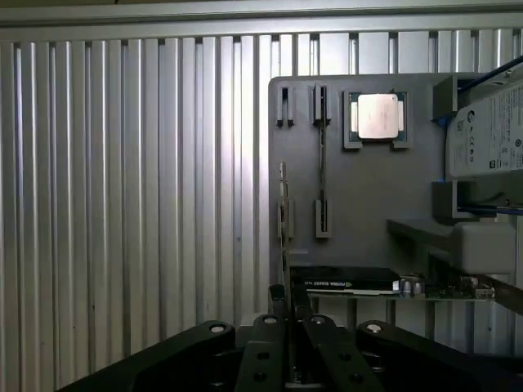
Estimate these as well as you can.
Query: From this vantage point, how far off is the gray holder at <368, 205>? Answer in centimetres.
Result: 31.9 cm
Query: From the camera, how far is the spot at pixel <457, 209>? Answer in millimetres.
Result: 285 mm
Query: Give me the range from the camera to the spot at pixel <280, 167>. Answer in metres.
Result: 0.323 m
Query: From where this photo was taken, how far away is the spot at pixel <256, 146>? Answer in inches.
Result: 13.0 in
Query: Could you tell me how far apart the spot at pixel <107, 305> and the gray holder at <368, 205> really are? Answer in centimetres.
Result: 29.2 cm
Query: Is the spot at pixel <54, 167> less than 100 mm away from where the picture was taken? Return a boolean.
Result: false
